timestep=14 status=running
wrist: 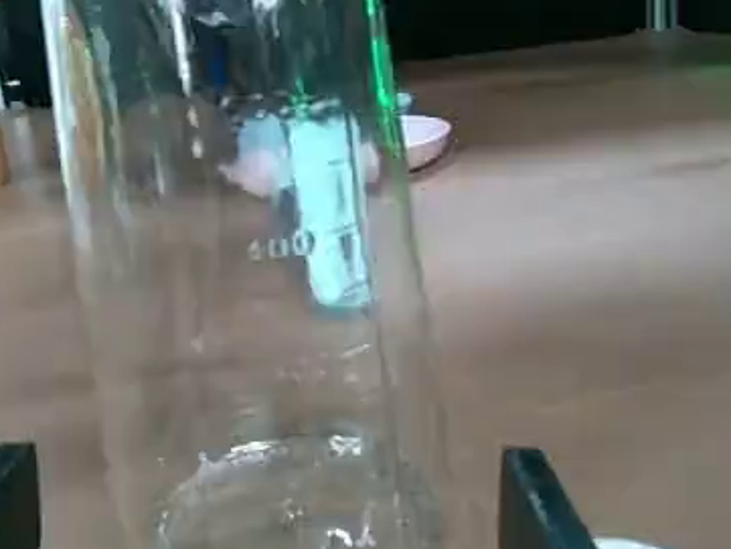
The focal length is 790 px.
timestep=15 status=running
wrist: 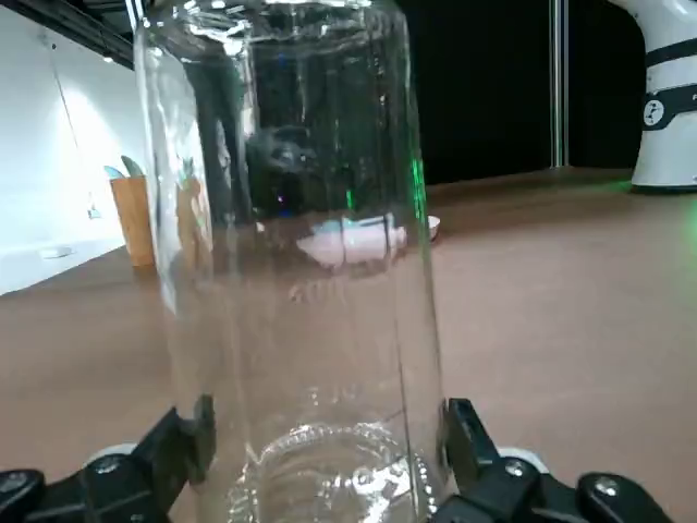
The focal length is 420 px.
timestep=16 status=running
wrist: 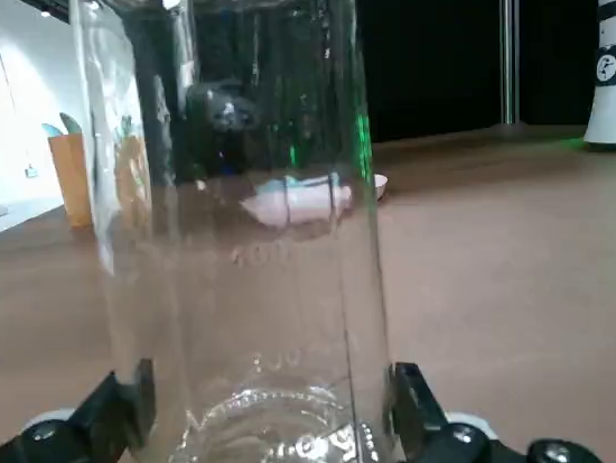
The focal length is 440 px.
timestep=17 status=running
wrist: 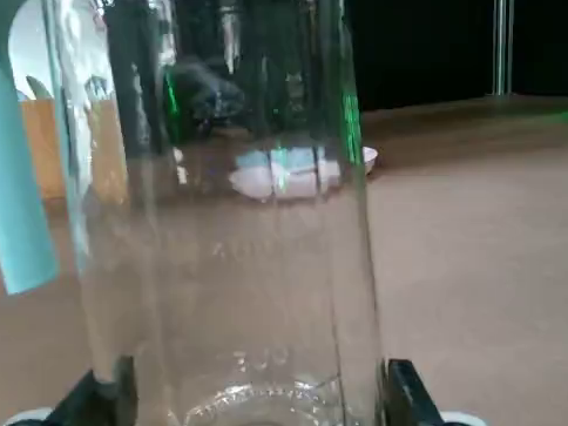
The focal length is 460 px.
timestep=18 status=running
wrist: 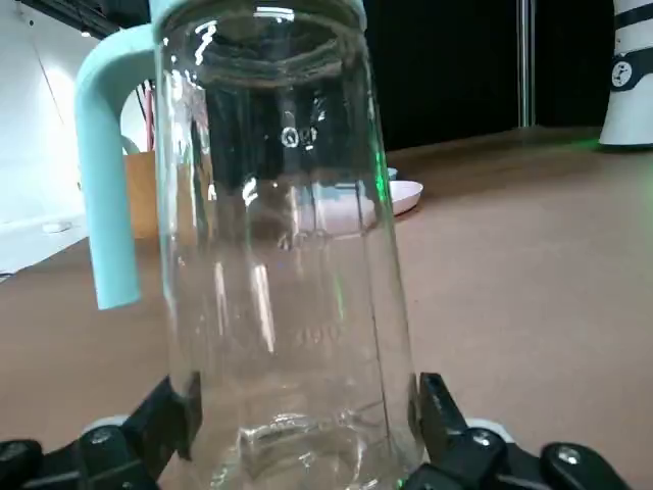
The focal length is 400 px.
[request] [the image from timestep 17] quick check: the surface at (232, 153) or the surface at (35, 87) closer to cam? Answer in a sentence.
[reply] The surface at (232, 153) is closest.
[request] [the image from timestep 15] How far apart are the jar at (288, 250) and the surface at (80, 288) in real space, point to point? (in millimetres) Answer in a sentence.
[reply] I get 546 mm.
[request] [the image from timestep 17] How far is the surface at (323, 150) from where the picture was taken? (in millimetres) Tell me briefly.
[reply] Depth: 109 mm.
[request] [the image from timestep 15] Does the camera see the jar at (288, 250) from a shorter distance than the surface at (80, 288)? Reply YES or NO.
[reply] YES
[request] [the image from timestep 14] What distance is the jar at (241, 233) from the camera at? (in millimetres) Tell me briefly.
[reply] Maybe 152 mm.
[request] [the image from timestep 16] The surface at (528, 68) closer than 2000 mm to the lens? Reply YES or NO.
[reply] YES
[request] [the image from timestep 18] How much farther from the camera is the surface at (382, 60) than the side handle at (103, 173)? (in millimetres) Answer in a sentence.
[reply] My estimate is 1016 mm.
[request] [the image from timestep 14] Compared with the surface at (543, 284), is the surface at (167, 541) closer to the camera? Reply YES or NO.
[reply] YES
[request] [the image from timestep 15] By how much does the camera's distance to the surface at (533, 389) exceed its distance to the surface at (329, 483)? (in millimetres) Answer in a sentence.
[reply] It's 82 mm farther away.
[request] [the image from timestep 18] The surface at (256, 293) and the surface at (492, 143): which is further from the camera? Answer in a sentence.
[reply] The surface at (492, 143) lies farther out.
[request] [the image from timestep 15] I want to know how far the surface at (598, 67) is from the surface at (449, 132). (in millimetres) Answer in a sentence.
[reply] That's roughly 409 mm.
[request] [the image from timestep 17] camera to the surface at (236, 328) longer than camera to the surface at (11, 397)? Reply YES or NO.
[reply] NO
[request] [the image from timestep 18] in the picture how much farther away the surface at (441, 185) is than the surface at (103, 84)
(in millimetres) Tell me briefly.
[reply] Around 483 mm, I think.
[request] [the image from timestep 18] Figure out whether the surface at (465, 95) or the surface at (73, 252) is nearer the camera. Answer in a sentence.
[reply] The surface at (73, 252) is closest.
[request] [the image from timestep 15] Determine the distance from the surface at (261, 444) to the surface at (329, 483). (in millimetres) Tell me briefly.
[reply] Close to 22 mm.
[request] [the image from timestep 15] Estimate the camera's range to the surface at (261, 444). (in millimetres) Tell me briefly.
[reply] 119 mm from the camera.
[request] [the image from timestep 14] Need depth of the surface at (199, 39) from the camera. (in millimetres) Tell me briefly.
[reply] Maybe 140 mm.
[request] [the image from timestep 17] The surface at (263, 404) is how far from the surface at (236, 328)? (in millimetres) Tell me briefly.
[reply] About 21 mm, straight-line.
